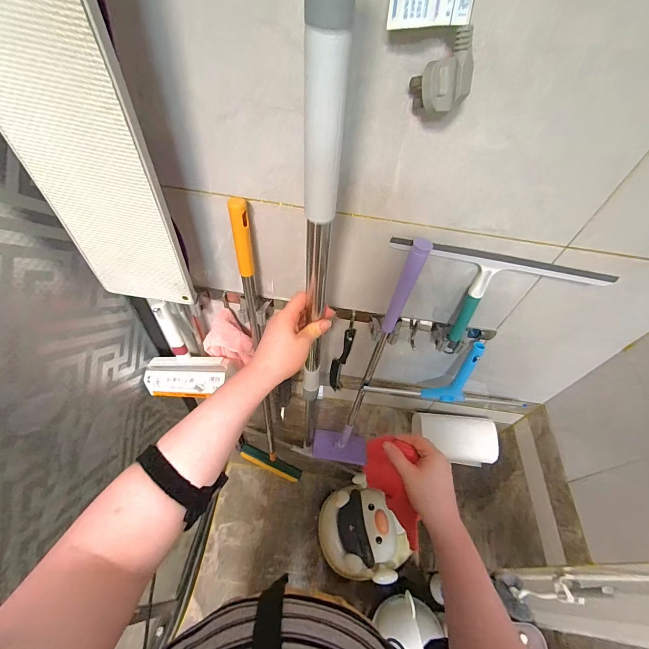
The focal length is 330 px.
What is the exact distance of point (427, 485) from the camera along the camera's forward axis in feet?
1.396

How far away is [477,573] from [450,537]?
4.1 centimetres

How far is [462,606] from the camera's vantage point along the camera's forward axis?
366mm

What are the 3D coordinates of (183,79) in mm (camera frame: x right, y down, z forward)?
(-132, -229, 310)

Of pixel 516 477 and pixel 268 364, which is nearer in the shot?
pixel 268 364

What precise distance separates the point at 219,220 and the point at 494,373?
0.600m

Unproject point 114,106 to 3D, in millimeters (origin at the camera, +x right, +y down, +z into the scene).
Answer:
(-159, -165, 251)

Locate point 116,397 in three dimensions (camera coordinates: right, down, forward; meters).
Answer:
(-0.353, 0.123, 0.561)

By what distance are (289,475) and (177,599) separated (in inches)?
22.13

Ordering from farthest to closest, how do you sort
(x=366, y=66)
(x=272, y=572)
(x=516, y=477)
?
1. (x=272, y=572)
2. (x=516, y=477)
3. (x=366, y=66)

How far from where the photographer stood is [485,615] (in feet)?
1.145

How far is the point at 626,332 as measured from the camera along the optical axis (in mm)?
526

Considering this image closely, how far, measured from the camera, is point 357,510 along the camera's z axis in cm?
120.5

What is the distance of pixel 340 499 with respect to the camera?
1.241 meters

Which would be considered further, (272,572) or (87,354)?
(272,572)

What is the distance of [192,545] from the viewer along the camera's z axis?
4.030 feet

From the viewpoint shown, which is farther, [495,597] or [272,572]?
[272,572]

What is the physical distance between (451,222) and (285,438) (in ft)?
3.007

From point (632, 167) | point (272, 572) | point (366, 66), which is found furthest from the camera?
point (272, 572)

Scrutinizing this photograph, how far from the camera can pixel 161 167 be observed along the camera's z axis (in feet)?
1.261

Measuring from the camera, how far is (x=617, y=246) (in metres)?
0.410

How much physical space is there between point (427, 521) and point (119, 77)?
53.7 centimetres

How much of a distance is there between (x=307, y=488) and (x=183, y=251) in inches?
49.79
